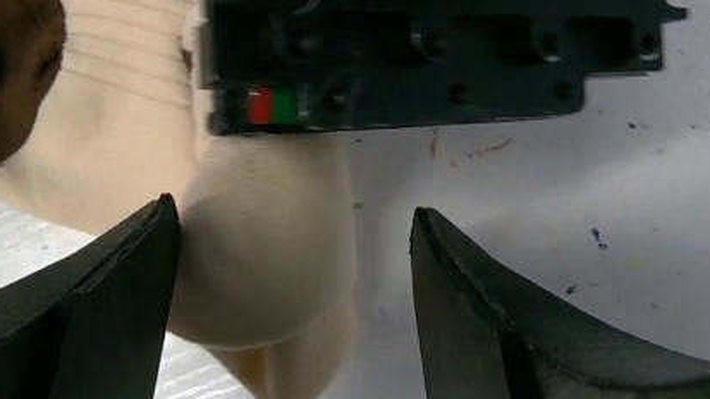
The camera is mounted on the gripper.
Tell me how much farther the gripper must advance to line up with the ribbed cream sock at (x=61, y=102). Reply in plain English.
The ribbed cream sock at (x=61, y=102) lies ahead of the gripper tips, along the gripper axis, by 56 millimeters.

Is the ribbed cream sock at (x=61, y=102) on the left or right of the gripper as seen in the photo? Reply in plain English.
From the hand's current position, the ribbed cream sock at (x=61, y=102) is to the left.

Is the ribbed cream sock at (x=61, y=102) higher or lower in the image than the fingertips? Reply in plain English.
The ribbed cream sock at (x=61, y=102) is higher in the image.

